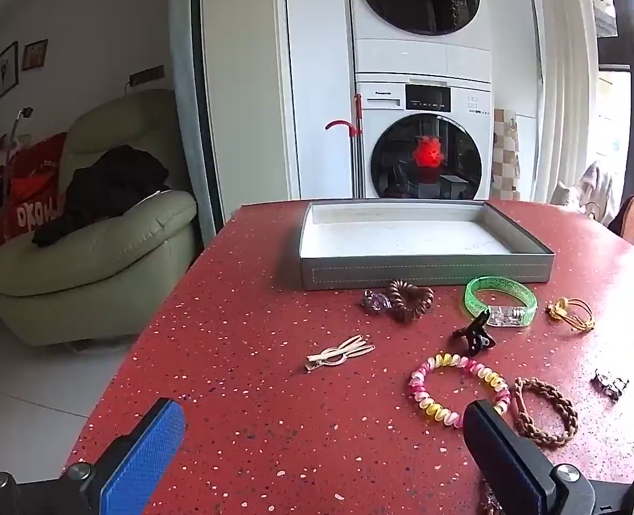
What is the depth value of pixel 504,405? Round it. approx. 7 in
What is the depth value of pixel 300,79? Round it. approx. 50 in
What is the depth value of pixel 188,151? Round it. approx. 44 in
What is the depth value of pixel 274,511? Round it. approx. 5 in
What is the depth value of pixel 130,56? Round it. approx. 64 in
